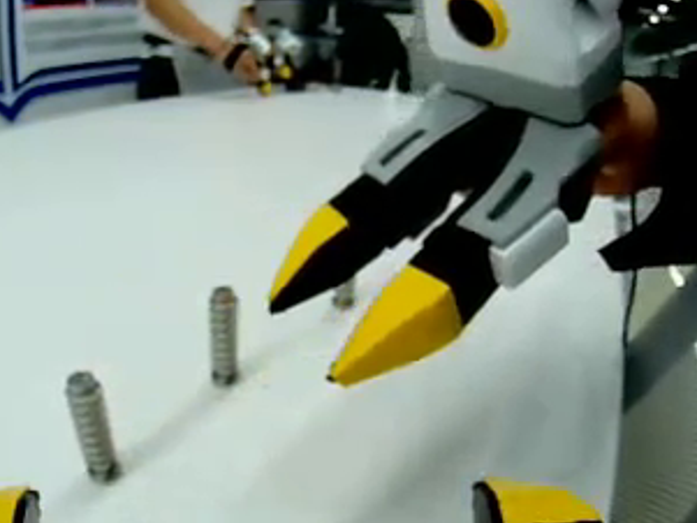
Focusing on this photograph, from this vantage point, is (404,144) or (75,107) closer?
(404,144)

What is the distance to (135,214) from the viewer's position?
480 mm

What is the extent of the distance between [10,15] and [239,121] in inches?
66.93

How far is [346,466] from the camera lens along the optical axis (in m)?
0.22

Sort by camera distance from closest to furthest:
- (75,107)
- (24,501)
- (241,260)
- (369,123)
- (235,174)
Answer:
(24,501)
(241,260)
(235,174)
(369,123)
(75,107)

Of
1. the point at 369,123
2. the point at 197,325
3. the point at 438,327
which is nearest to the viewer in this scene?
the point at 438,327

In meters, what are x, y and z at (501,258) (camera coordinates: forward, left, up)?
(0.159, -0.051, 0.001)

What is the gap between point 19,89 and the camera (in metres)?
1.87

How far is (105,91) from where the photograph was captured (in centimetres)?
234.4

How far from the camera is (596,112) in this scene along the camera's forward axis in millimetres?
176

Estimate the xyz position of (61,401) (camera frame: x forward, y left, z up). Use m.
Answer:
(0.229, 0.155, -0.079)

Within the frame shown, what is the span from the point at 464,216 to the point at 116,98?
9.058ft

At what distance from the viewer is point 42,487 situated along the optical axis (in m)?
0.18

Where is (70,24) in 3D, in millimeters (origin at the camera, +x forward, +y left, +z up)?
(1998, 1357, 1240)

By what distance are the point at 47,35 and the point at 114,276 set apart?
90.29 inches

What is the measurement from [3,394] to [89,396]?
0.11 m

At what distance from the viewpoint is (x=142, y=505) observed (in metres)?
0.18

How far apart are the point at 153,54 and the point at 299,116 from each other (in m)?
0.71

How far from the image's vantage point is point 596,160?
0.17 m

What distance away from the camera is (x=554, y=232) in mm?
161

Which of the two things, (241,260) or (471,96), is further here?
(241,260)

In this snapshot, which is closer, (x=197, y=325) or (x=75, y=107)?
(x=197, y=325)

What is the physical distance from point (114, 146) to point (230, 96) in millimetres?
725
